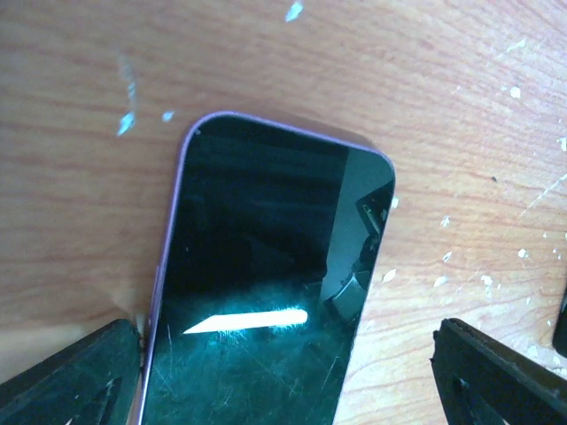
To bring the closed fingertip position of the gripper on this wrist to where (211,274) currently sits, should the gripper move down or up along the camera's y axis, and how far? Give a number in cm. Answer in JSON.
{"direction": "up", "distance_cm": 1.8}

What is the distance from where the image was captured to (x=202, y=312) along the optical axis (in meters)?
0.099

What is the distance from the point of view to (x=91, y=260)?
0.087 metres

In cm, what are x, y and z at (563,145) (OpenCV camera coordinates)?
(13.6, -3.3, 16.4)

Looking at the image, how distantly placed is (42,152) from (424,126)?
11.6 cm

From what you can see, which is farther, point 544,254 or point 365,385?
point 544,254

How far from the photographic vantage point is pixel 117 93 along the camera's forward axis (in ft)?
0.264

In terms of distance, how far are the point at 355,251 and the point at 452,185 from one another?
0.052 metres

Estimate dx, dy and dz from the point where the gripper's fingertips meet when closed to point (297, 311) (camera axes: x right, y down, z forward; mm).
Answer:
(4, -3, 20)

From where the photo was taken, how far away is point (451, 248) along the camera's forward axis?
0.147 metres

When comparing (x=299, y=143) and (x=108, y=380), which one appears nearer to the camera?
(x=108, y=380)

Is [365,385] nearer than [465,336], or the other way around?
[465,336]

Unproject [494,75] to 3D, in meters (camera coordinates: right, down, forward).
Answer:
(0.083, -0.053, 0.133)

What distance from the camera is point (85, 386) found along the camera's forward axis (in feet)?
0.233

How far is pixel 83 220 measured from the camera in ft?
0.276

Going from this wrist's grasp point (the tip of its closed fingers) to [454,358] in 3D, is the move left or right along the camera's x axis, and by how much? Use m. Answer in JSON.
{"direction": "right", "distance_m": 0.040}

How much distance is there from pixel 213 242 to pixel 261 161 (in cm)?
2.6

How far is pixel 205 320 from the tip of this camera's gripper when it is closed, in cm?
2.4

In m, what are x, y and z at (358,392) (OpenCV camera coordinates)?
(0.033, 0.075, 0.144)

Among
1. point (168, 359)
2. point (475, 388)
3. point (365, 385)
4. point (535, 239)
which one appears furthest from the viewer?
point (535, 239)

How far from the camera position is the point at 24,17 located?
2.76 inches

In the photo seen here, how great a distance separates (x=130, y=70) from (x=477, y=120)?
125mm

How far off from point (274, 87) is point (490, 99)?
0.093 m

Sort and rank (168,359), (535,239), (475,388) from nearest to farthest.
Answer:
(475,388) < (168,359) < (535,239)

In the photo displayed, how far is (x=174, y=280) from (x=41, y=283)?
0.031m

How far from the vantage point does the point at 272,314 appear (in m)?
0.110

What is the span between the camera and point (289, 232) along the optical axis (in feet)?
0.347
